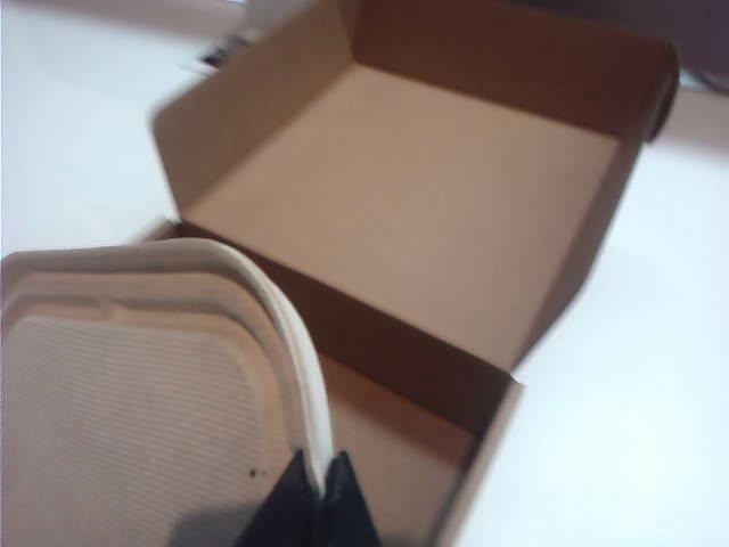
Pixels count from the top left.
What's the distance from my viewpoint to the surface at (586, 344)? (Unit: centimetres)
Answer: About 30.3cm.
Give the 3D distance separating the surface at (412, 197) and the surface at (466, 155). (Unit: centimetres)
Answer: About 4.8cm.
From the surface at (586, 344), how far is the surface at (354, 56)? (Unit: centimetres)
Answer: About 24.6cm.
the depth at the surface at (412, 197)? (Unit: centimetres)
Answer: About 28.7cm.
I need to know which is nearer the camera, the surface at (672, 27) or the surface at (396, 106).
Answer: The surface at (396, 106).
